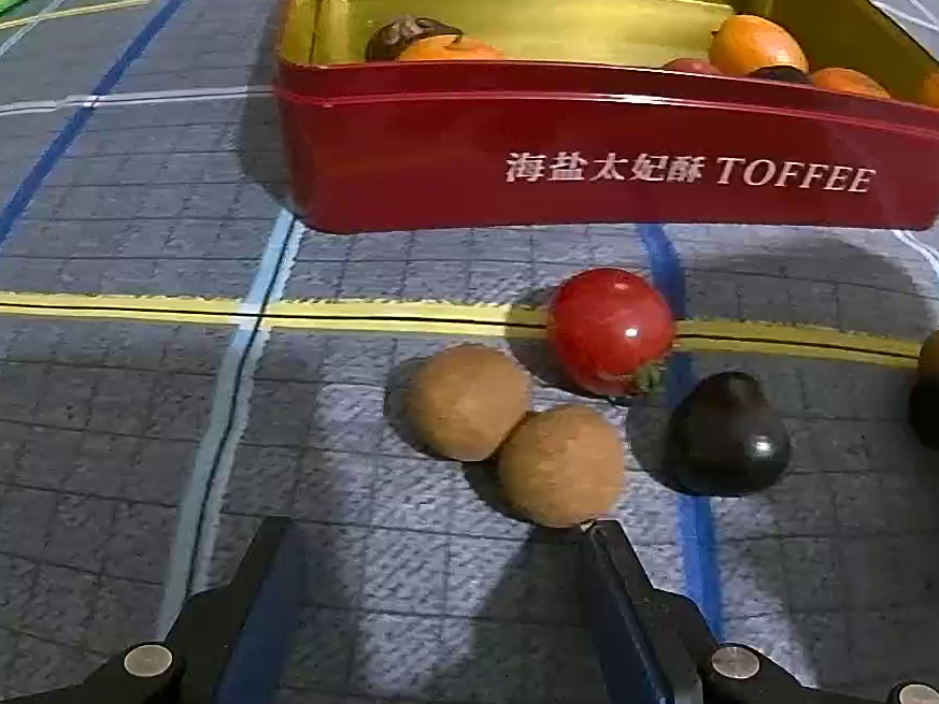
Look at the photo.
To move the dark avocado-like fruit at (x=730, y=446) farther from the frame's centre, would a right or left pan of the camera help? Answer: left
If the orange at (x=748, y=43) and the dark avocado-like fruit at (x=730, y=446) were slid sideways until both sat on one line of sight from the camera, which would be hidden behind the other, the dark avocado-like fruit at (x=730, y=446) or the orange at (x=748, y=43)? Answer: the orange
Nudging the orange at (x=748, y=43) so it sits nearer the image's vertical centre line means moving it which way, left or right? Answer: left
